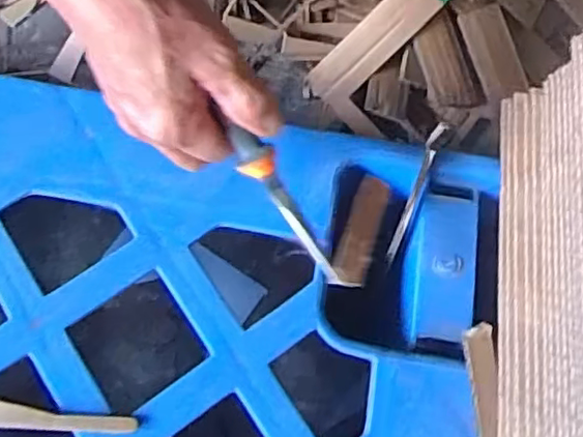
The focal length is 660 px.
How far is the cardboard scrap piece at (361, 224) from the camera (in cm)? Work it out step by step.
Edges: (380, 179), (342, 285)
Actual size ≈ 6.2 cm
Size in the image = √((380 − 342)² + (285 − 179)²) = 113 px
Distance from the camera = focal length × actual size ÷ size in the image = 660 × 6.2 ÷ 113 = 36.2 cm
